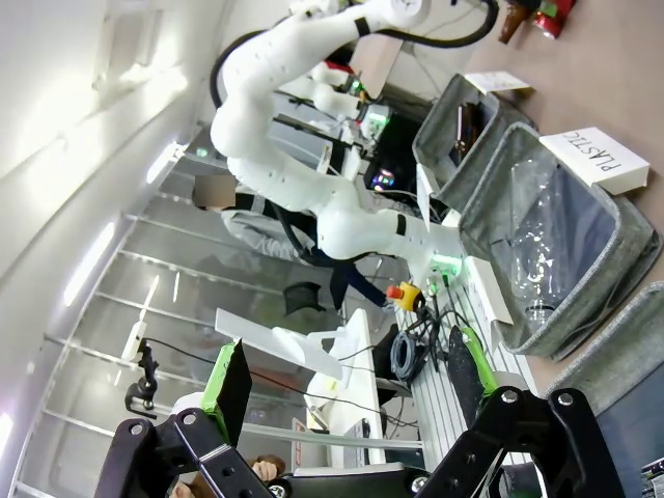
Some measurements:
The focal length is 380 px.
Find the depth of the point at x=396, y=133. (Unit: metres) Reply in plain English.
Roughly 2.08 m.

distance from camera to the point at x=367, y=369 in metres? Reply in plain English.
About 1.08 m.

Measure the straight-line distance from the point at x=367, y=369 to the point at x=130, y=204. (Unit: metres) Reply in plain English.
Close to 3.42 m.

Give the depth of the point at x=278, y=308 relative to the camera. (Unit: metres) Reply in plain English.
3.67 m from the camera.

What's the distance between the point at x=590, y=265 and the point at x=128, y=247 in metres? Reply in plain English.
Looks like 3.79 m.

How far is the point at x=590, y=265 from me, looking through this camera in metres? Reply in plain English.
Approximately 0.41 m.

I need to know: is the point at x=130, y=204 nearer the camera than the point at x=566, y=361 is? Return a boolean.
False

Is the point at x=128, y=247 out past 5 m from the camera? Return a boolean.
False

